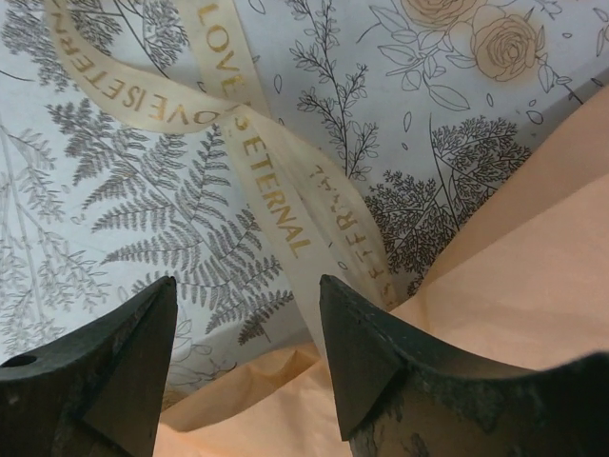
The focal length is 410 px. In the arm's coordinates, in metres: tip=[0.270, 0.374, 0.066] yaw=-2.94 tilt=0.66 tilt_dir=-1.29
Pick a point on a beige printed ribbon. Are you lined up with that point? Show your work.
Beige printed ribbon: pixel (317, 224)
Where the gripper would land if lowered vertically: (256, 242)
Offset right in the picture ≈ 0.030 m
Offset up in the picture ≈ 0.010 m
Picture right, in the arm's axes = (cos(yaw), sin(yaw)) = (cos(-2.94), sin(-2.94)) = (-0.980, -0.200)
Picture up, in the arm's axes = (-sin(yaw), cos(yaw)) = (0.200, -0.980)
Move = offset right × picture right + offset up × picture up = 0.030 × (-0.980, -0.200) + 0.010 × (0.200, -0.980) = (-0.027, -0.016) m
Target = tip + move = (0.270, 0.374) + (-0.027, -0.016) = (0.243, 0.358) m
Length of the move = √((-0.027)² + (-0.016)²) = 0.031 m
Lined up (within 0.02 m)? 0.031 ≥ 0.02, so no
